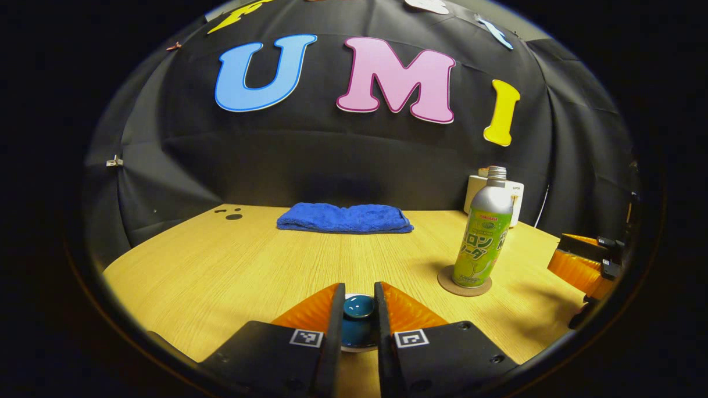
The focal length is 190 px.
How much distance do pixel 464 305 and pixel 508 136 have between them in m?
0.772

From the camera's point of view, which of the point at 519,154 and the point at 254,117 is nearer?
the point at 254,117

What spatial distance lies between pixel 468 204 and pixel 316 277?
64.8 cm

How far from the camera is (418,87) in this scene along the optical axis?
0.478m

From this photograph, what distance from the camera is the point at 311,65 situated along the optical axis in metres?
0.427

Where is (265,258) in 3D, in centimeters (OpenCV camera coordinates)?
(-15.9, 12.0, 29.5)

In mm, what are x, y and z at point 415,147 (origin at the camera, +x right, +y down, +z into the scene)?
(196, -191, 565)

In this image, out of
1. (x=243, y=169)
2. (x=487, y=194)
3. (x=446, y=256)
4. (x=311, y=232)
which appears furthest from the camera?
(x=243, y=169)

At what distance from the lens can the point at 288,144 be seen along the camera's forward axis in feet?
1.748

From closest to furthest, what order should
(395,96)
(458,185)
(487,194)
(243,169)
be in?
(487,194), (395,96), (243,169), (458,185)

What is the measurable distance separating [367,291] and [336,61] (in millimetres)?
664

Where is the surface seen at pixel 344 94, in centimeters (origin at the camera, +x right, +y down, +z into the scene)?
(-3.2, -35.3, 48.0)

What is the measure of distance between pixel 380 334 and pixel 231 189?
702mm

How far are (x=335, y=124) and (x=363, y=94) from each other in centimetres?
13.4

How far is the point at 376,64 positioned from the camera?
438mm

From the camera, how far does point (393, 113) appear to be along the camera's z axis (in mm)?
515

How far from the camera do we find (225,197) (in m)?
0.595

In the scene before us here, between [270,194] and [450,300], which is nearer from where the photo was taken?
[450,300]

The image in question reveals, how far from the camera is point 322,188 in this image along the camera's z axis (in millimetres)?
601

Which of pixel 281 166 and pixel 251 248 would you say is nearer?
pixel 251 248

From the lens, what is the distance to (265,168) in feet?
1.838

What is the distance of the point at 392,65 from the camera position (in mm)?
442

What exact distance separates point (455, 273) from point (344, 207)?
45.3 cm
